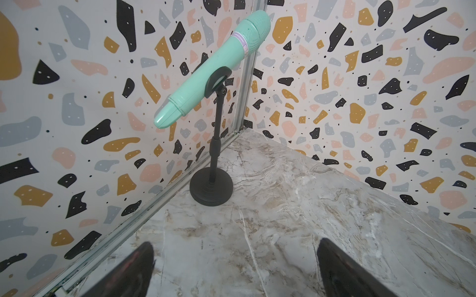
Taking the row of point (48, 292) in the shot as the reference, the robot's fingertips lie above it.
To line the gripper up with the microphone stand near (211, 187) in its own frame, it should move 59mm to the left and 172mm down.
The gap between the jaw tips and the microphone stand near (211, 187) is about 330mm.
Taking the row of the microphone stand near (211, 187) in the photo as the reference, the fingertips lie below it.
